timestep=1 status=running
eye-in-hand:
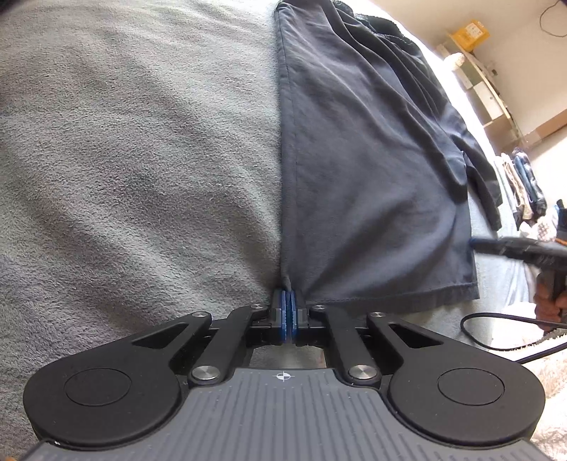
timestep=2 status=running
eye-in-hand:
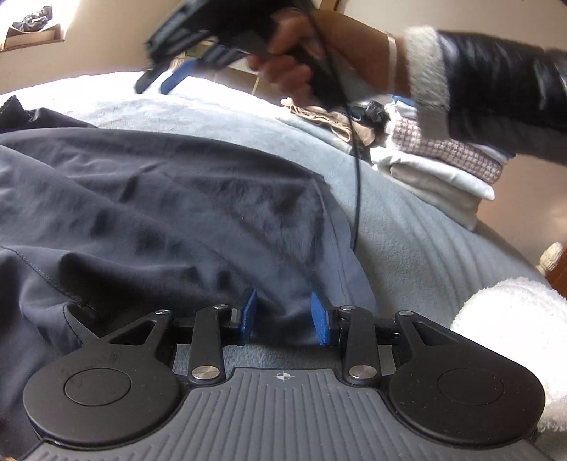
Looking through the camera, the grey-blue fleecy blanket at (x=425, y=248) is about 33.3 cm away.
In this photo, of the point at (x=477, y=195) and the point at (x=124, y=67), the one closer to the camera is the point at (x=477, y=195).
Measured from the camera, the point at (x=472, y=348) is 6.1 cm away.
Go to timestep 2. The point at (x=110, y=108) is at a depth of 35.5 cm.
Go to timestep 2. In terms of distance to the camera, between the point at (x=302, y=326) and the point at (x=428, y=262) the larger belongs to the point at (x=428, y=262).
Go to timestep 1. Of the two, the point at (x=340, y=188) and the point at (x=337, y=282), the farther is the point at (x=340, y=188).
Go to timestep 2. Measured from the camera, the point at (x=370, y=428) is 4.2 cm away.
